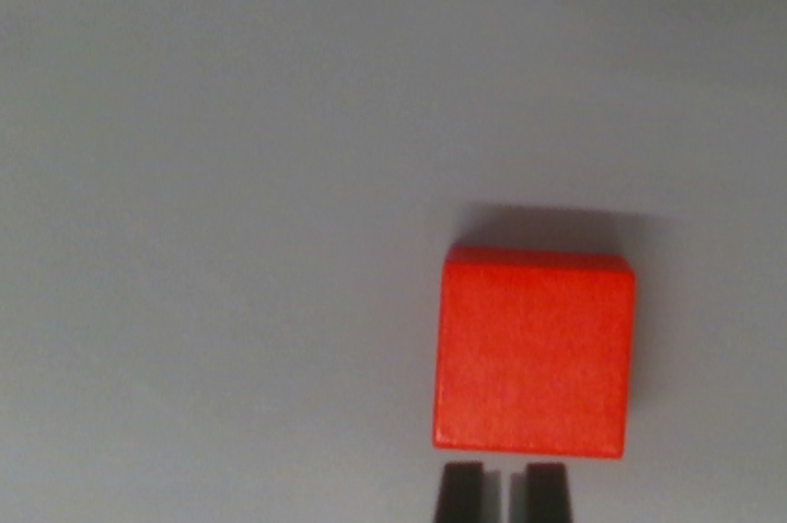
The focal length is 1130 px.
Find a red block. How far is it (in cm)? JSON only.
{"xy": [535, 323], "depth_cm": 25.8}
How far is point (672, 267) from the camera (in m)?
0.278
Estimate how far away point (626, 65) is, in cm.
27.4
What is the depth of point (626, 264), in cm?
27.0
